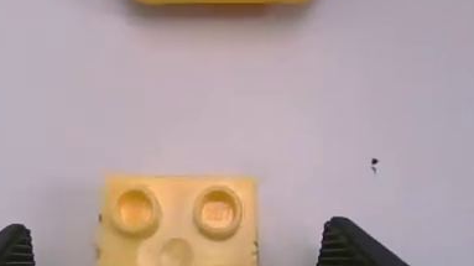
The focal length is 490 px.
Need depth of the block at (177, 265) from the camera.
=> 3.6 inches
